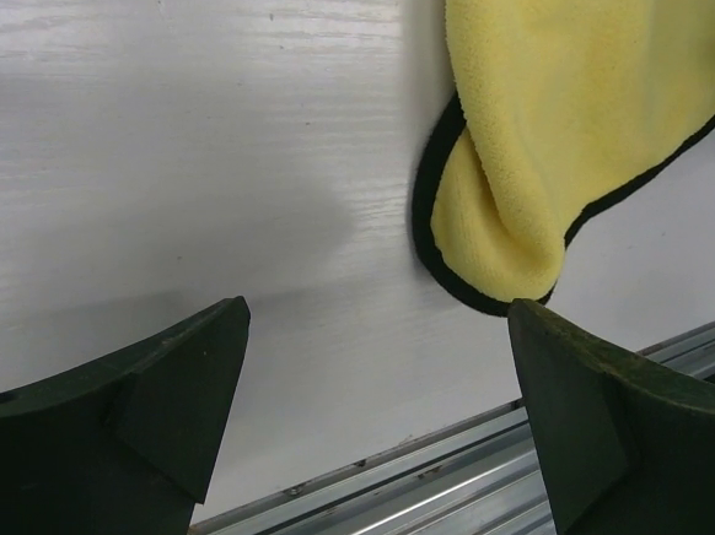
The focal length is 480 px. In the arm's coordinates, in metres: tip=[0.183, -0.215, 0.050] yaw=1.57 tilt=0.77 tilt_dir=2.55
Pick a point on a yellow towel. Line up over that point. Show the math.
Yellow towel: at (596, 64)
Where the gripper would land: (330, 273)
Error right in the image ≈ 0.123 m
Error up in the image ≈ 0.080 m
Image right, in the arm's axes = (cos(yaw), sin(yaw)) = (cos(1.57), sin(1.57)) = (0.001, 1.000)
Image up, in the arm's axes = (-sin(yaw), cos(yaw)) = (-1.000, 0.001)
Move = error right × image right + error up × image up = 0.123 × (0.001, 1.000) + 0.080 × (-1.000, 0.001) = (-0.080, 0.123) m
New position = tip + move = (0.183, -0.215) + (-0.080, 0.123) = (0.103, -0.092) m
Distance to move = √((-0.080)² + 0.123²) = 0.147 m
Already lined up (within 0.02 m)? 0.147 ≥ 0.02, so no
